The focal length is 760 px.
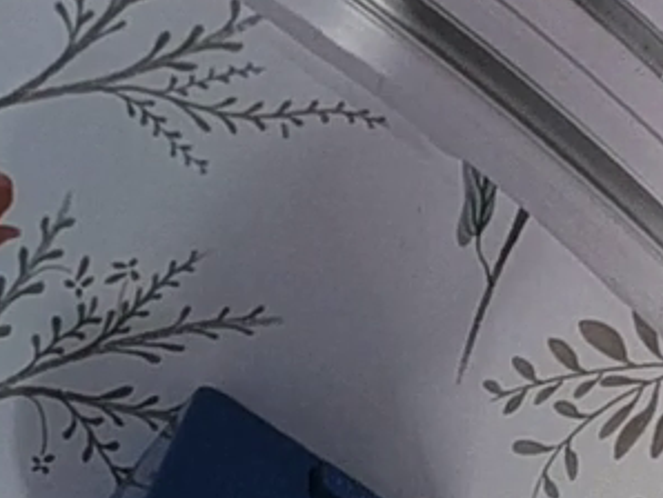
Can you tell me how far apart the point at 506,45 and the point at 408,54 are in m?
0.02

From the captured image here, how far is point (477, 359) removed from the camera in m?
0.13

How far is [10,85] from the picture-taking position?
123 millimetres

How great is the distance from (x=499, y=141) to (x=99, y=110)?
7.1cm

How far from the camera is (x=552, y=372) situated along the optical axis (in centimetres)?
13.3

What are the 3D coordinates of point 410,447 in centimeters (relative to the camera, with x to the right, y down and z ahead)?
(1.5, 3.5, 13.3)

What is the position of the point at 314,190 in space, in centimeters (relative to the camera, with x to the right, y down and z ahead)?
(-0.3, -1.0, 12.7)

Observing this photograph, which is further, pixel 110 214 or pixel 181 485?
pixel 110 214

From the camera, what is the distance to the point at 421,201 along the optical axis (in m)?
0.13

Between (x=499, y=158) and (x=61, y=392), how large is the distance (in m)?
0.09

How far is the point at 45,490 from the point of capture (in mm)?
132

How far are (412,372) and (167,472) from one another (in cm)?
5.3

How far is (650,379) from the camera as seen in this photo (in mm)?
134

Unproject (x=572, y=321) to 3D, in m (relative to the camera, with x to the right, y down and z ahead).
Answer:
(0.043, 0.013, 0.132)

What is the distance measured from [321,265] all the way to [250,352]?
19mm

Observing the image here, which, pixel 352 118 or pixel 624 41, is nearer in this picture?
pixel 352 118

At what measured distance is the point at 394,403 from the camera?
5.20 inches

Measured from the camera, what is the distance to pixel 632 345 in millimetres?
133

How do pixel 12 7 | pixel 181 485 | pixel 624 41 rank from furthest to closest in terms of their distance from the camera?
1. pixel 624 41
2. pixel 12 7
3. pixel 181 485

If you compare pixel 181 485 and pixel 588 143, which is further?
pixel 588 143

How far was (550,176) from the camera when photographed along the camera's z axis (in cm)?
13.5

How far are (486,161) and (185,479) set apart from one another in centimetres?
7.4

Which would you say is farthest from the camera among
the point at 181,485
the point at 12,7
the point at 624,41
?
the point at 624,41
